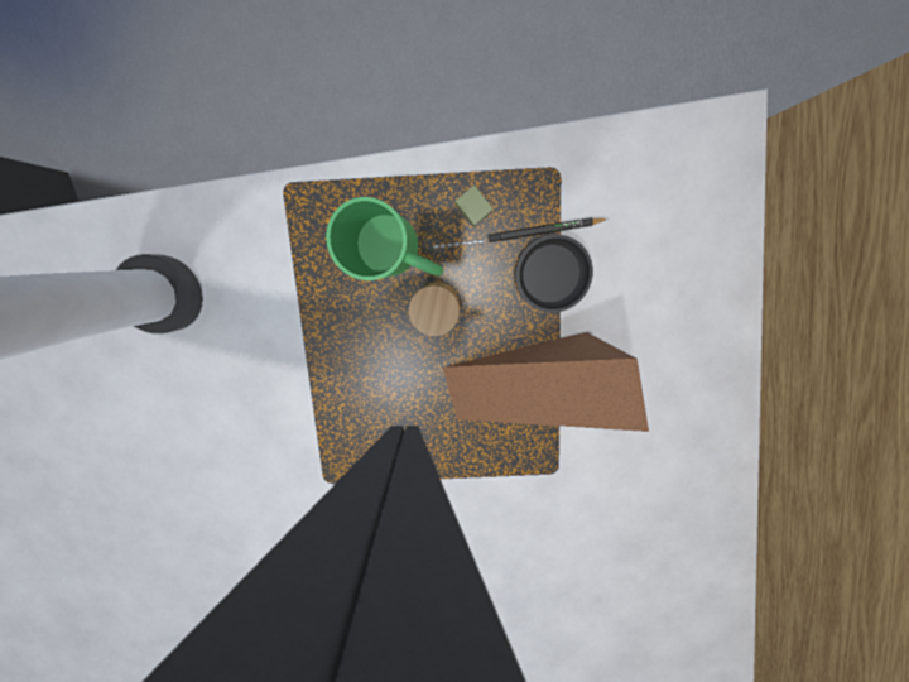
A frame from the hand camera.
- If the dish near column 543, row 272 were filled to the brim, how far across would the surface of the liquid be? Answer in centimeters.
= 7.7
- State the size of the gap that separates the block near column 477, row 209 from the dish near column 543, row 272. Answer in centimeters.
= 5.4
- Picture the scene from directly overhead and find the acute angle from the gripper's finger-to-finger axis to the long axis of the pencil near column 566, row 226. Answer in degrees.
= 7
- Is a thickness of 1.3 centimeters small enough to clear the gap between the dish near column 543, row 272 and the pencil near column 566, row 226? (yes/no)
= no
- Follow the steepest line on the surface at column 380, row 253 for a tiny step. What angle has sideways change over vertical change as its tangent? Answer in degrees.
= 90
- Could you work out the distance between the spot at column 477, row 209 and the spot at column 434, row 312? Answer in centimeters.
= 12.2
